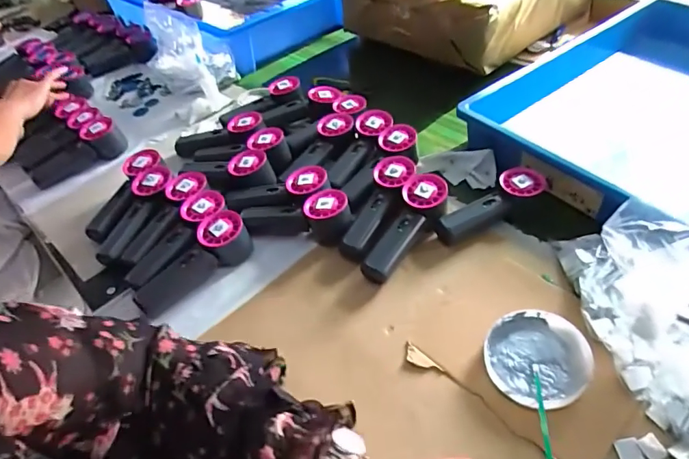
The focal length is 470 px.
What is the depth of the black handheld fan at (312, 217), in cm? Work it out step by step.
Opposite edges: (247, 229), (349, 205)
Real span: about 14.2 cm
Span in pixels = sqrt((349 - 247)^2 + (229 - 205)^2) = 105 px
Depth = focal length * real span / span in pixels = 470 * 14.2 / 105 = 63.6 cm
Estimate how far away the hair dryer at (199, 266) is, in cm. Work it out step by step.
Opposite edges: (134, 300), (246, 227)
Real span: about 17.2 cm
Span in pixels = sqrt((246 - 134)^2 + (300 - 227)^2) = 134 px
Depth = focal length * real span / span in pixels = 470 * 17.2 / 134 = 60.3 cm
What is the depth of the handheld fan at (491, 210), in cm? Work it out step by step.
Opposite edges: (442, 242), (539, 172)
Real span: about 15.7 cm
Span in pixels = sqrt((539 - 442)^2 + (242 - 172)^2) = 120 px
Depth = focal length * real span / span in pixels = 470 * 15.7 / 120 = 61.5 cm
